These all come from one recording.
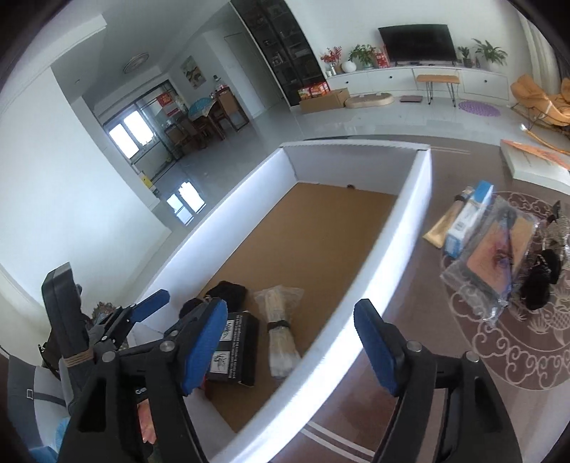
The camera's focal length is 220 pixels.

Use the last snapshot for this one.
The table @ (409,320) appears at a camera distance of 0.20 m.
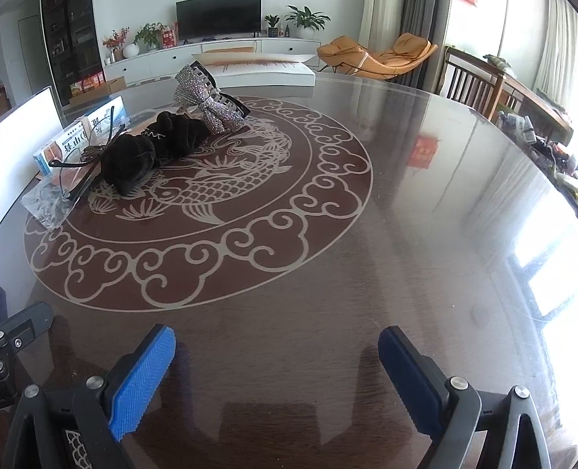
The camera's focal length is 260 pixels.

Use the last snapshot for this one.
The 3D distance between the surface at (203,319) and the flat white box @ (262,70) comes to 0.42 m.
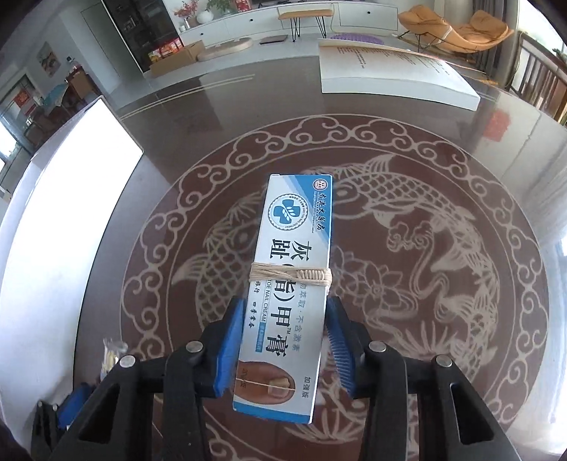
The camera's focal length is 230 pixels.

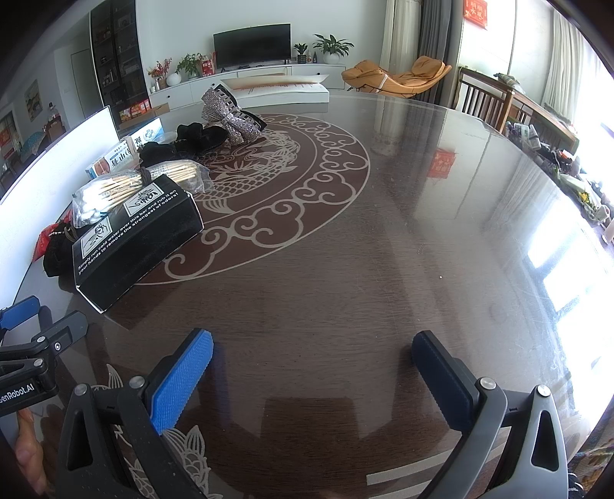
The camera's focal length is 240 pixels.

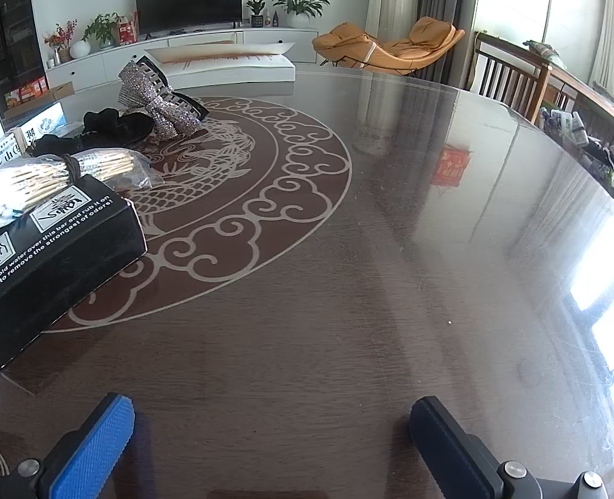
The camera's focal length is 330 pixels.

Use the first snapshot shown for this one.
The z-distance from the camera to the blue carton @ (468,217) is 0.20 m.
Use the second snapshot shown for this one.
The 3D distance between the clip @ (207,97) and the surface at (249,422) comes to 0.26 m.
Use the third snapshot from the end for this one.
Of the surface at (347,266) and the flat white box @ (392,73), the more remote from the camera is the flat white box @ (392,73).
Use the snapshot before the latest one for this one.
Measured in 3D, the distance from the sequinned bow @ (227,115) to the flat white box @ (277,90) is 0.23 m.
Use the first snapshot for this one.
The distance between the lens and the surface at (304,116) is 2.68 m.
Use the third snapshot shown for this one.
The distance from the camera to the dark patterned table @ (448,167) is 0.16 m.
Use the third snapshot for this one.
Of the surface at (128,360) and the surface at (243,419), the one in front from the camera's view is the surface at (128,360).
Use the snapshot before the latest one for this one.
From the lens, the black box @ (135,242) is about 0.13 m away.
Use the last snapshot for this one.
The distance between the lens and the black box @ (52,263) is 0.12 m.
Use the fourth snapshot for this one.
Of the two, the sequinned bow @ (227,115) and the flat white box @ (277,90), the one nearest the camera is the sequinned bow.
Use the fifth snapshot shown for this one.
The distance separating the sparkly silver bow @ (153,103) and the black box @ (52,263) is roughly 0.17 m.
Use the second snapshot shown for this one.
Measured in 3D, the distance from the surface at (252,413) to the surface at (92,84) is 3.26 m.
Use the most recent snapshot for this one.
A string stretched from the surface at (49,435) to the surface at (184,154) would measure 0.22 m.
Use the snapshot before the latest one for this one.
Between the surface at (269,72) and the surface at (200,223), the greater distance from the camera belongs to the surface at (269,72).
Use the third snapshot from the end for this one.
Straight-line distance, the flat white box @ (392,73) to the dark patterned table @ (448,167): 0.14 m.
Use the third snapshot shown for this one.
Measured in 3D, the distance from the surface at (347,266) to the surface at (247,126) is 0.18 m.
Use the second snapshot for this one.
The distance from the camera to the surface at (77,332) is 0.11 m.
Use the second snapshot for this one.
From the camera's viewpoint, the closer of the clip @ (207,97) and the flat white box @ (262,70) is the clip.
